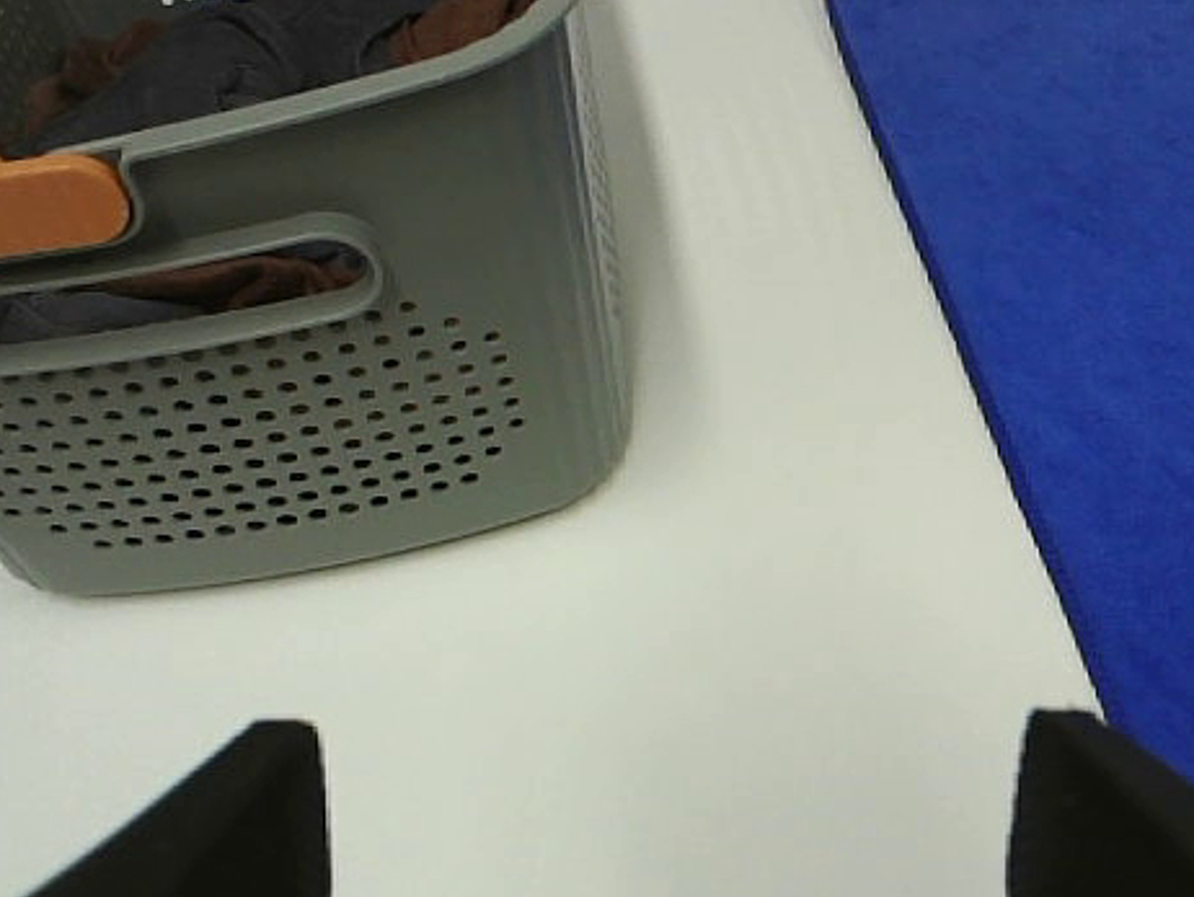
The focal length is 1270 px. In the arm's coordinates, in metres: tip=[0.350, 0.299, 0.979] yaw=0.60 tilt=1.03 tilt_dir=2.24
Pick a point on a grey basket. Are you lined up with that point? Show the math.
Grey basket: pixel (285, 401)
Where the gripper would land if it went straight down: below the picture
Gap right in the picture ≈ -0.127 m
Gap up in the picture ≈ 0.199 m
Picture right, in the arm's axes = (cos(yaw), sin(yaw)) = (cos(0.60), sin(0.60)) = (0.825, 0.565)
Picture up, in the arm's axes = (-sin(yaw), cos(yaw)) = (-0.565, 0.825)
Move = gap right × picture right + gap up × picture up = -0.127 × (0.825, 0.565) + 0.199 × (-0.565, 0.825) = (-0.217, 0.092) m
New position = tip + move = (0.350, 0.299) + (-0.217, 0.092) = (0.133, 0.391) m
Length of the move = √((-0.217)² + 0.092²) = 0.236 m
Lined up (within 0.02 m)? 0.236 ≥ 0.02, so no
